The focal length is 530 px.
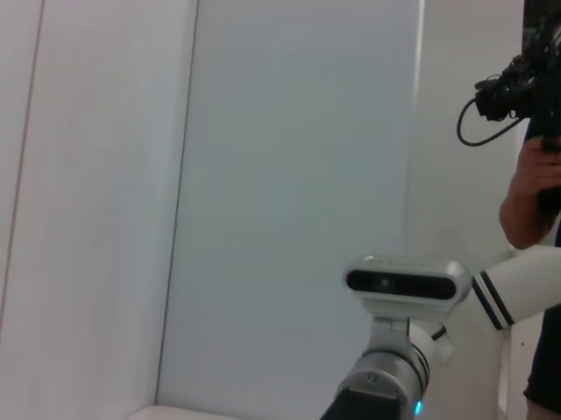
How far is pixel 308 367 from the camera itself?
0.837m

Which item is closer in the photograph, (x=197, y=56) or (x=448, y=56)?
(x=197, y=56)

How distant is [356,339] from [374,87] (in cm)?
39.6

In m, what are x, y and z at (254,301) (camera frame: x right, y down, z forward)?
(-0.032, 0.145, 0.863)

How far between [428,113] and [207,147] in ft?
3.777

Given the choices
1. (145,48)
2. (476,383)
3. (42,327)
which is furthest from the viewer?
(476,383)

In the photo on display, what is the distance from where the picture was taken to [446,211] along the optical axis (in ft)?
5.858

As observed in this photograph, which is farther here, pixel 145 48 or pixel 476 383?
pixel 476 383

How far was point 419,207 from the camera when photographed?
71.30 inches

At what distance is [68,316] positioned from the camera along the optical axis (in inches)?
25.44

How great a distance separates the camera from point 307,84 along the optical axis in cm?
87.4

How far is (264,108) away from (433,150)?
42.63 inches

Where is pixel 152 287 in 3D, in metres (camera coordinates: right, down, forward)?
(-0.193, 0.119, 0.848)

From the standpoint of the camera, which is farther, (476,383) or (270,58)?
(476,383)

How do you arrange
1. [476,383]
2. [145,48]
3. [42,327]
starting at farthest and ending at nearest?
[476,383] → [145,48] → [42,327]

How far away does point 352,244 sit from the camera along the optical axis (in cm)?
83.5

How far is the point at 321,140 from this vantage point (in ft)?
2.822

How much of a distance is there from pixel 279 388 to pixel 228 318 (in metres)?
0.136

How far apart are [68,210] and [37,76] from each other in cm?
15.5

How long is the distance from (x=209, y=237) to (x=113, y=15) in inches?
14.49

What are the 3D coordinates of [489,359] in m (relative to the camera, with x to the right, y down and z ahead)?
(0.689, 0.473, 1.729)

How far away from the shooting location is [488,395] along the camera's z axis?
1.720 metres

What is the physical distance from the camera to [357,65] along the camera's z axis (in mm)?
861
